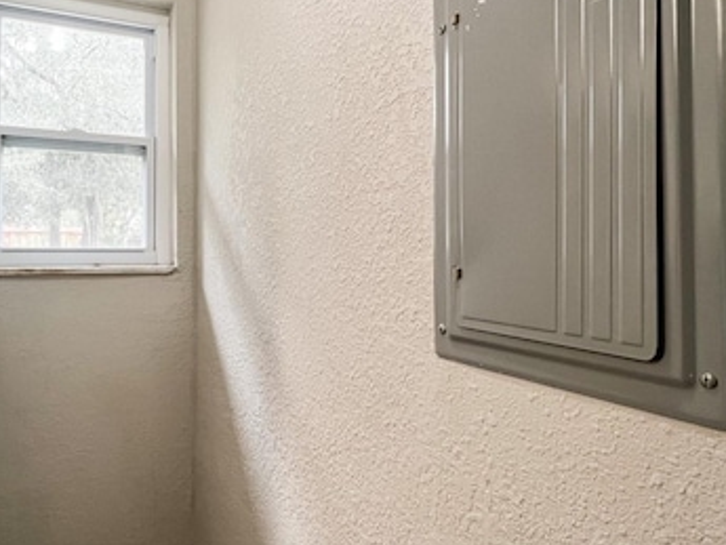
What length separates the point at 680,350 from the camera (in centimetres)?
60

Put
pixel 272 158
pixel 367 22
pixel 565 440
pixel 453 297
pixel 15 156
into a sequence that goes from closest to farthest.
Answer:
1. pixel 565 440
2. pixel 453 297
3. pixel 367 22
4. pixel 272 158
5. pixel 15 156

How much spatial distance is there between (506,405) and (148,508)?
5.03 ft

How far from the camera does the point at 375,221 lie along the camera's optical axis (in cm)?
101

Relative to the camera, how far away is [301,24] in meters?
1.22

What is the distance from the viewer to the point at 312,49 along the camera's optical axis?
1.18m

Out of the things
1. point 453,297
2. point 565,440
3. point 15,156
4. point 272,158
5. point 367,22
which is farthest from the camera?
point 15,156

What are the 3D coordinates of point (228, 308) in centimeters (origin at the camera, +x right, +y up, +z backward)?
(-43, -11, -160)

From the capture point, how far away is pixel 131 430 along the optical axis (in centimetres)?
175

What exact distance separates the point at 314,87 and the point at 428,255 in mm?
511

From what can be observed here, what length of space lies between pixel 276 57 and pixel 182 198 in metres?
0.72

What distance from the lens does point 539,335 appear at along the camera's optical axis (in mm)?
725

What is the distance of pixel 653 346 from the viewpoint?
2.02ft

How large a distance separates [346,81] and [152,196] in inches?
41.4

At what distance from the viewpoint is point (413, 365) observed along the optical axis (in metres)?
0.93

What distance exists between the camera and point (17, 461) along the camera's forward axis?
155cm

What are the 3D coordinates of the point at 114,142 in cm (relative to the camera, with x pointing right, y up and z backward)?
(-88, 46, -176)

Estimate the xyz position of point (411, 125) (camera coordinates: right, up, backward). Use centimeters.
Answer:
(7, 25, -93)

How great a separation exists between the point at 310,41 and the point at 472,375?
0.80m

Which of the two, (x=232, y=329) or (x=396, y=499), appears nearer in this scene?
(x=396, y=499)

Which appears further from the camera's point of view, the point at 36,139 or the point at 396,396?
the point at 36,139

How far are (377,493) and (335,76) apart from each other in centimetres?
81

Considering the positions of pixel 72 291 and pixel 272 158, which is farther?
pixel 72 291
